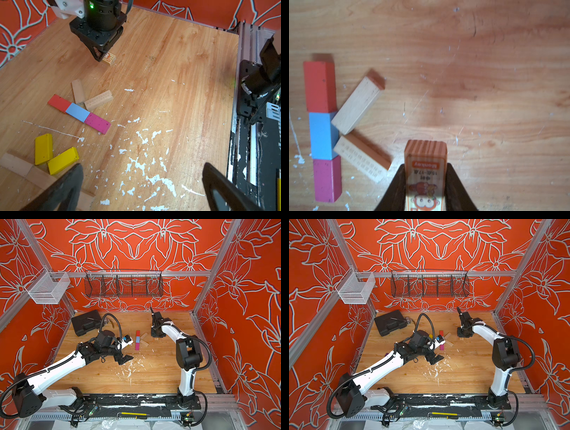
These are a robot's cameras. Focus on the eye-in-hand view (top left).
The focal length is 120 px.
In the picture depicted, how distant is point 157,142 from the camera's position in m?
0.297

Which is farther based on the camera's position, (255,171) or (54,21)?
(54,21)

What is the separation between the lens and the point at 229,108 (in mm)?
330

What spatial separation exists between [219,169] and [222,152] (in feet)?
0.119

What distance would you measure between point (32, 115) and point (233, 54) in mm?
656

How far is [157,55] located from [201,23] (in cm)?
31.5

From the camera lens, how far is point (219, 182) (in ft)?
0.245

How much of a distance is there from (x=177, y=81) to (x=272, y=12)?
470mm

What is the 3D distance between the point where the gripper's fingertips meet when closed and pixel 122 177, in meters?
0.204

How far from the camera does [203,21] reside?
542 mm

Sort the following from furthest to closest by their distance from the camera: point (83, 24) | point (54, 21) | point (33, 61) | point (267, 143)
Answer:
point (54, 21)
point (33, 61)
point (267, 143)
point (83, 24)

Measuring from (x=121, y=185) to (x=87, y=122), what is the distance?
157 millimetres

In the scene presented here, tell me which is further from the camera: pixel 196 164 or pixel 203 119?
pixel 203 119

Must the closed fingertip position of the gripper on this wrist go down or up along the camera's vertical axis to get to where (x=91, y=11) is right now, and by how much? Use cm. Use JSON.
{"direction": "up", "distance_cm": 19.5}

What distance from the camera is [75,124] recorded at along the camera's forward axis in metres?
0.315

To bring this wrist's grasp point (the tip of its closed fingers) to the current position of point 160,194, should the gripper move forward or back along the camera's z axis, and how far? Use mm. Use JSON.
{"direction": "forward", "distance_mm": 159}

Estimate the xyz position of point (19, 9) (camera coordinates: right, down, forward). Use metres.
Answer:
(-0.410, -0.304, 0.398)

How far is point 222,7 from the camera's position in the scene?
1.554 feet

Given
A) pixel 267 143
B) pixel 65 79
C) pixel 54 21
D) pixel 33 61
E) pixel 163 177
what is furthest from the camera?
pixel 54 21

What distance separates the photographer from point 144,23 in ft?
1.564

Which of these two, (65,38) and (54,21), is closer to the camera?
(65,38)

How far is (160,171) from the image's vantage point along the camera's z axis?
0.273m

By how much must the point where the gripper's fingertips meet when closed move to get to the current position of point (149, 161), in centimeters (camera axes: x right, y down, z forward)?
(2.0, 7.4, 18.4)

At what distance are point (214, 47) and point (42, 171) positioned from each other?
2.002 feet

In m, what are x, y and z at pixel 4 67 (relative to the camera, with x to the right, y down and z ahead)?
(-0.441, -0.117, 0.387)

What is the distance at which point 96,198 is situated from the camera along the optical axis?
0.255m

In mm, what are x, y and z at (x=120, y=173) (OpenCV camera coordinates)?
(-46, 143, 272)
